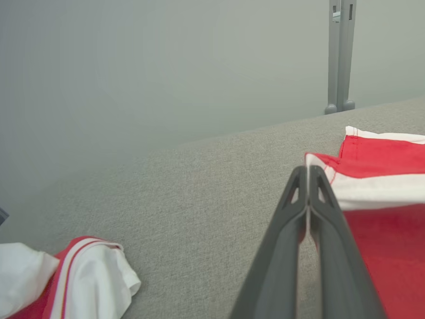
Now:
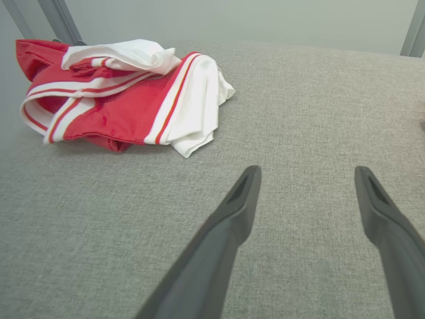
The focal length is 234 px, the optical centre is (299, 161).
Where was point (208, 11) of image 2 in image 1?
[112, 112]
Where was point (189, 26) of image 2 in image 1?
[93, 131]
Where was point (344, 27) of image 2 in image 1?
[265, 90]
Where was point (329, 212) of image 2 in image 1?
out of view
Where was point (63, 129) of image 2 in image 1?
out of view
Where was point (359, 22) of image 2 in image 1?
[278, 82]
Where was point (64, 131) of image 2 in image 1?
out of view
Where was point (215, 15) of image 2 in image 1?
[121, 113]
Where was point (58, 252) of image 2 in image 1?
out of view
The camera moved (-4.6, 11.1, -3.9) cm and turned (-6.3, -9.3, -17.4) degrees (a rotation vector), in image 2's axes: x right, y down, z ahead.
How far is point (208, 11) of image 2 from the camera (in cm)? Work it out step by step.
Same point in image 1: (112, 112)
Lens distortion: too large to triangulate
Depth ~ 62.0 cm
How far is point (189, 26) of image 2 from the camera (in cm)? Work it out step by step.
Same point in image 1: (93, 131)
Lens distortion: too large to triangulate
Depth ~ 64.4 cm
